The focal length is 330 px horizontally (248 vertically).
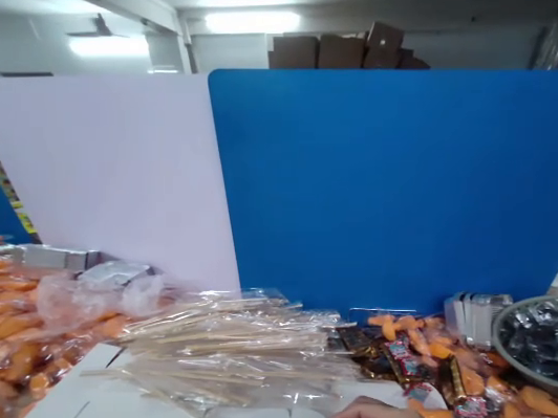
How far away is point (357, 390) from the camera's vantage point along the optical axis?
43.5 cm

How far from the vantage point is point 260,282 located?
652 millimetres

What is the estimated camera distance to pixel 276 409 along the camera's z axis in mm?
397

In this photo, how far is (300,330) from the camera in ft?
1.80

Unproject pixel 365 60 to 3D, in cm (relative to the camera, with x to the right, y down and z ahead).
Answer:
(89.7, -191.1, 375.9)

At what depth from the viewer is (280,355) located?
1.635 feet

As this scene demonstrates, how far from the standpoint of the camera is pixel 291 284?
2.122 feet

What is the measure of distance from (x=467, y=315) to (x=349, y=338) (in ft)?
0.74

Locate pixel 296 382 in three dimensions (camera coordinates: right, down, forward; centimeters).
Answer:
(2.4, 35.2, 44.4)

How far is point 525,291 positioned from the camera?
554mm

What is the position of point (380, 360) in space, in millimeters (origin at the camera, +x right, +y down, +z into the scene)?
(180, 358, 512)

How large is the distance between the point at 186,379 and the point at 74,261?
0.44 m

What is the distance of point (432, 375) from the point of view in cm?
46.1

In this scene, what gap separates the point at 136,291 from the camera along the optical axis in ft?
2.04
